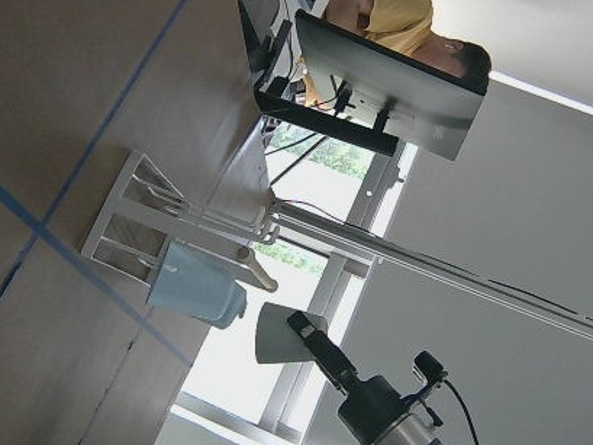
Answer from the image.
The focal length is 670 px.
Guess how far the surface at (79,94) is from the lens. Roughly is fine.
621 mm.
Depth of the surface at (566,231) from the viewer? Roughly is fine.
2774 mm.
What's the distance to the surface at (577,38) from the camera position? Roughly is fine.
2480 mm.
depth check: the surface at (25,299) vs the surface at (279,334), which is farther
The surface at (279,334).
